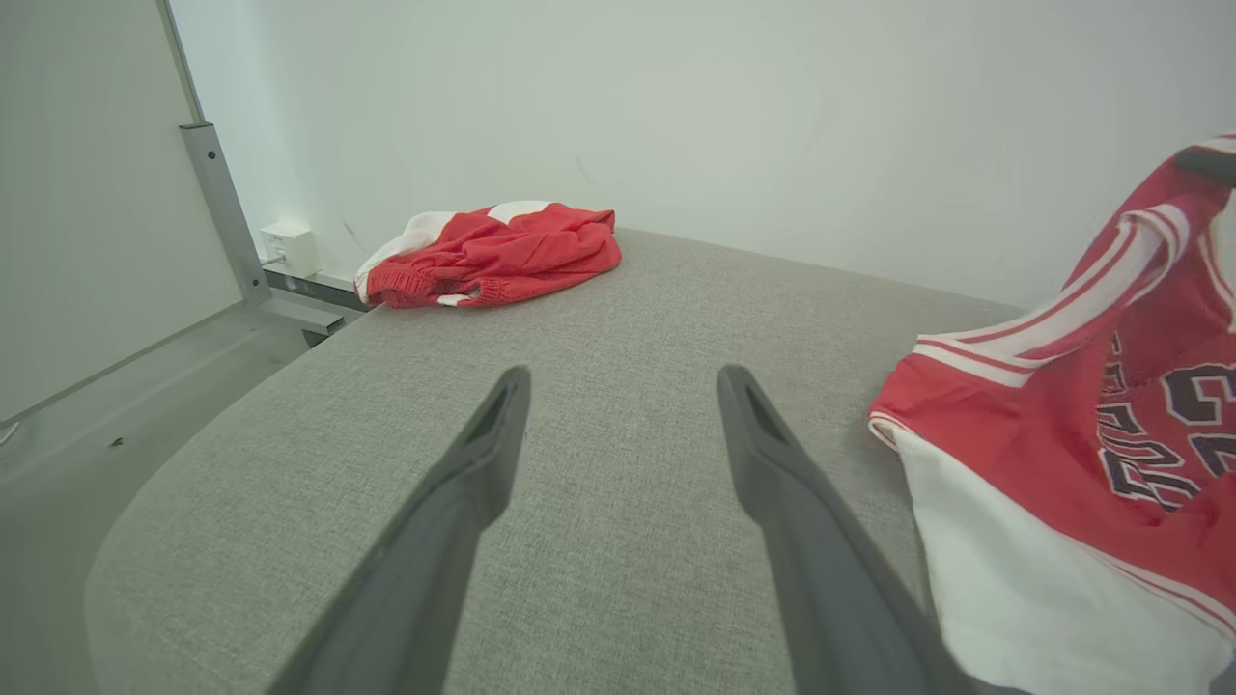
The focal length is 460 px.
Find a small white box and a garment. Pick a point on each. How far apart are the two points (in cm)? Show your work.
Small white box: pixel (290, 237), depth ~ 83.1 cm
Garment: pixel (504, 254), depth ~ 33.8 cm
Gap in the image plane ~ 54.3 cm
Depth gap = 83.1 - 33.8 = 49.3 cm
Total distance = sqrt(gap in the image plane**2 + depth gap**2) = sqrt(54.3**2 + 49.3**2) = 73.3 cm
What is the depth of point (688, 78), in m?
0.575
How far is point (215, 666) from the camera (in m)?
0.170
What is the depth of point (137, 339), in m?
0.639
